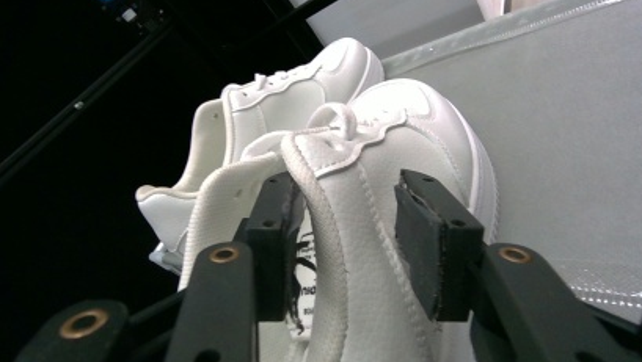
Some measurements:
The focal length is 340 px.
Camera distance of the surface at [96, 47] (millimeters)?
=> 1057 mm
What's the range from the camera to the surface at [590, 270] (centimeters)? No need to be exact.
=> 14 cm
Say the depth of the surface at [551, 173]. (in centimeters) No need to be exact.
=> 18 cm
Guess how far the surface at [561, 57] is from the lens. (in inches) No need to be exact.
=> 9 in
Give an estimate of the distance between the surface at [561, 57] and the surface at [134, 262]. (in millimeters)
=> 1234 mm
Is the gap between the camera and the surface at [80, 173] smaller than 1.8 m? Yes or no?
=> Yes
